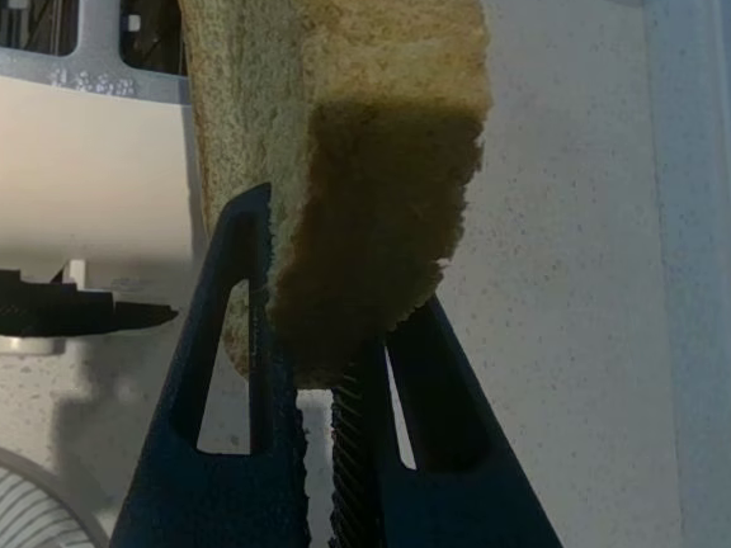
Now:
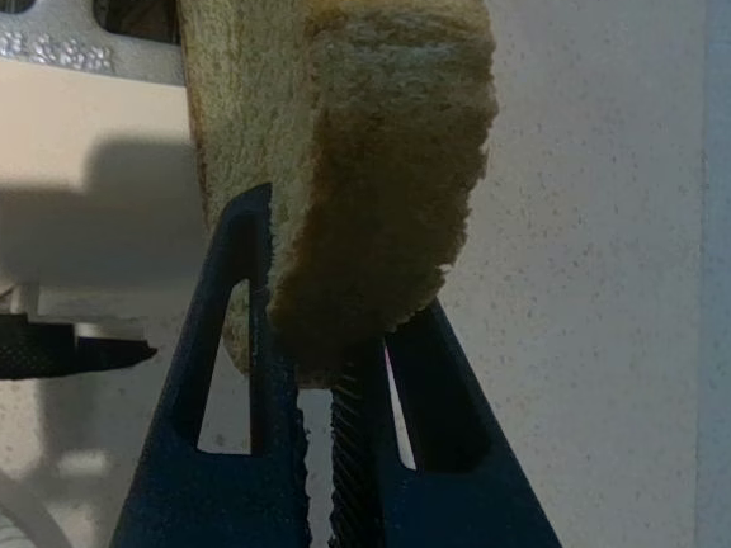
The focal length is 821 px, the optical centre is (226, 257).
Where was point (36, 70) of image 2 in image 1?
[79, 97]
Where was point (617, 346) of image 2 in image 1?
[591, 352]
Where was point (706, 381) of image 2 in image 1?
[678, 381]
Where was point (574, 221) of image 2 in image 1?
[541, 240]
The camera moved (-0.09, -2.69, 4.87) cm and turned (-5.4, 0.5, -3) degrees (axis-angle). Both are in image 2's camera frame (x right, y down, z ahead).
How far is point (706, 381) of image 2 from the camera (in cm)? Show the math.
In image 1: (678, 381)
Lens distortion: small
Without the rotation = (678, 381) rotated by (5.4, -0.5, 3) degrees = (659, 325)
Shift in y = 325 − 381 = -56 px
Pixels from centre = 325 − 257 = 68 px
Depth = (focal length × move down − pixels from centre × move ahead) / shift = (821 × (-2.69) − 68 × 4.87) / (-56) = (-2208.49 − 331.16) / (-56) = -2539.65 / (-56) = 45.4 cm
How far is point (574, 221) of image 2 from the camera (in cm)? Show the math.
In image 1: (541, 240)
Lens distortion: small
Without the rotation = (541, 240) rotated by (5.4, -0.5, 3) degrees = (537, 179)
Shift in y = 179 − 221 = -42 px
Pixels from centre = 179 − 257 = -78 px
Depth = (focal length × move down − pixels from centre × move ahead) / shift = (821 × (-2.69) − (-78) × 4.87) / (-42) = (-2208.49 − (-379.86)) / (-42) = -1828.63 / (-42) = 43.5 cm
